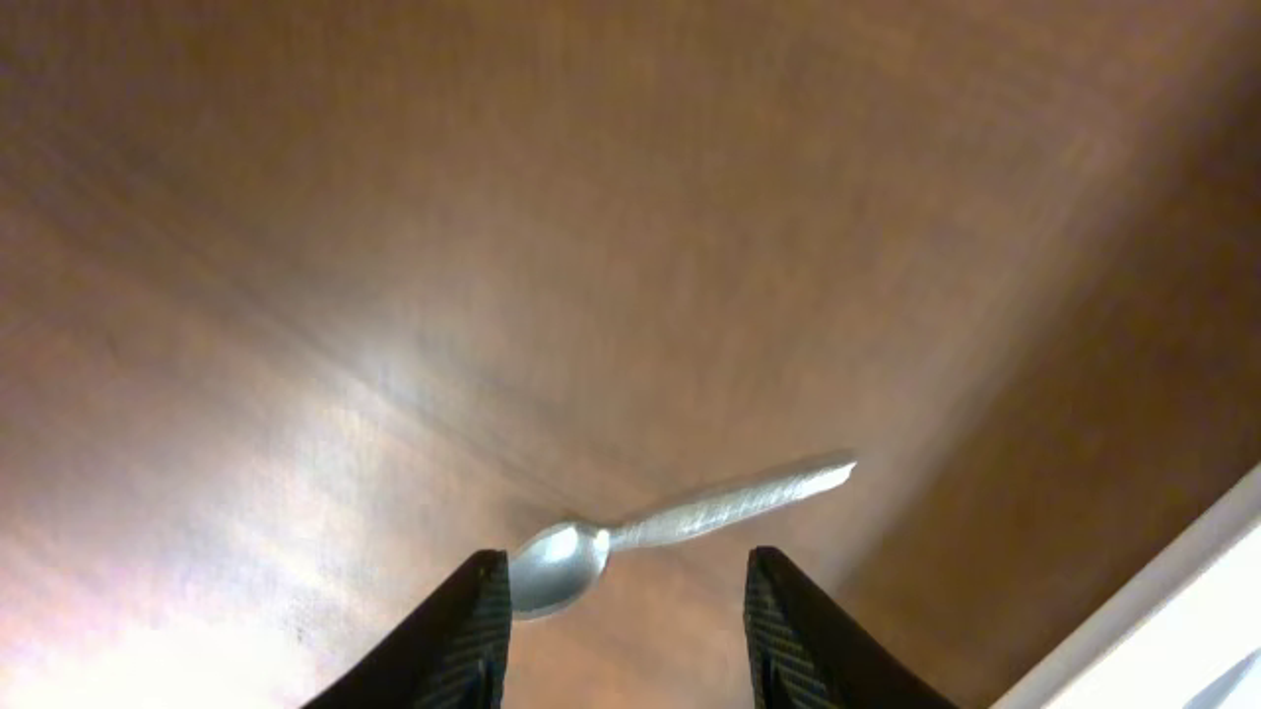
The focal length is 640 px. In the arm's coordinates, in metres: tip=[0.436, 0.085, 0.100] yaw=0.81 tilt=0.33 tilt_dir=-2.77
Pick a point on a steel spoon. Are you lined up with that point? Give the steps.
Steel spoon: pixel (558, 562)
Going straight down, the gripper lands at: (737, 358)
Error right in the picture ≈ -0.062 m
Error up in the picture ≈ -0.088 m
Picture right, in the arm's axes = (cos(yaw), sin(yaw)) = (cos(0.81), sin(0.81)) = (0.689, 0.724)
Picture up, in the arm's axes = (-sin(yaw), cos(yaw)) = (-0.724, 0.689)
Move = error right × picture right + error up × picture up = -0.062 × (0.689, 0.724) + (-0.088) × (-0.724, 0.689) = (0.021, -0.106) m
New position = tip + move = (0.436, 0.085) + (0.021, -0.106) = (0.457, -0.021) m
Distance to move = √(0.021² + (-0.106)²) = 0.108 m
Lined up (within 0.02 m)? 0.108 ≥ 0.02, so no
